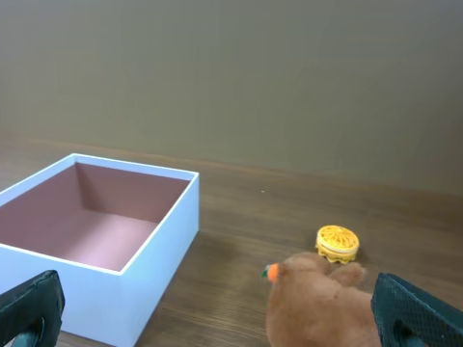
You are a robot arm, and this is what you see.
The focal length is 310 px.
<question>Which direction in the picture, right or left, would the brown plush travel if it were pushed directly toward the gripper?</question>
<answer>Left</answer>
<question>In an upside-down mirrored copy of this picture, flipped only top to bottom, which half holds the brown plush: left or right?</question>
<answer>Right</answer>
